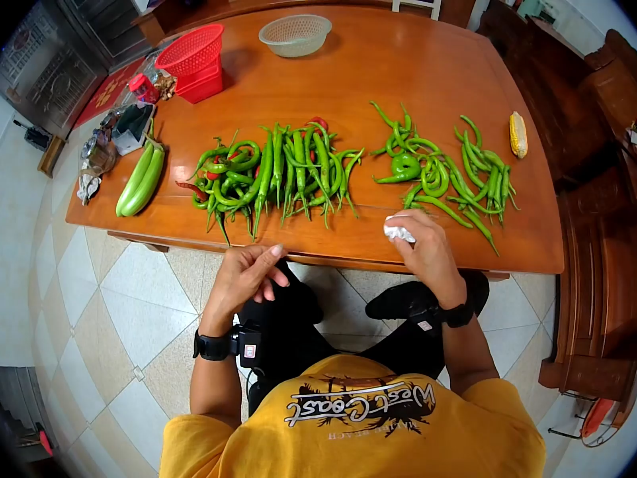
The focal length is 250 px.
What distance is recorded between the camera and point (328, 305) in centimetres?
87.3

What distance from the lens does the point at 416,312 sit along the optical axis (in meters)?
0.317

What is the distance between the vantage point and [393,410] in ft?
0.652

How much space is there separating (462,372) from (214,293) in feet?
1.272

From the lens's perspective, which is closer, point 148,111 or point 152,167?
point 152,167

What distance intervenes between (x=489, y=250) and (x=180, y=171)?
617 millimetres

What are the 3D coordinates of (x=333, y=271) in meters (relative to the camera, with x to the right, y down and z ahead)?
(0.054, 0.122, 0.909)

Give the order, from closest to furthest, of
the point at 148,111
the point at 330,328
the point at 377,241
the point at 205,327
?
the point at 205,327 < the point at 377,241 < the point at 148,111 < the point at 330,328

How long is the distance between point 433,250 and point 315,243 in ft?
0.584

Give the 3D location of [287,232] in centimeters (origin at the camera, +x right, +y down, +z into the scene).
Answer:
(-4.9, -1.0, 38.9)

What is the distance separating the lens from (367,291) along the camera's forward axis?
0.893 m

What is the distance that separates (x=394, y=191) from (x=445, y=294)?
19.1cm

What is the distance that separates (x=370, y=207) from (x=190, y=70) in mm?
504

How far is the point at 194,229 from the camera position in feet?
1.325

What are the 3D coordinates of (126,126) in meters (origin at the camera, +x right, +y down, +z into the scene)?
(-0.483, -0.281, 0.425)

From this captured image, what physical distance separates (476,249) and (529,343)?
41.28 inches

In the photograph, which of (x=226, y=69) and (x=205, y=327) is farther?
(x=226, y=69)

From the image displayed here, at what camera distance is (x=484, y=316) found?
822 mm

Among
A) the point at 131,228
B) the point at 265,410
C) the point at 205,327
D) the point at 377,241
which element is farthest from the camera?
the point at 131,228

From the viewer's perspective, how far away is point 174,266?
3.155 feet

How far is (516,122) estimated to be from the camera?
38.4 cm

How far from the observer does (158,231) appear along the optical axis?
0.411 m
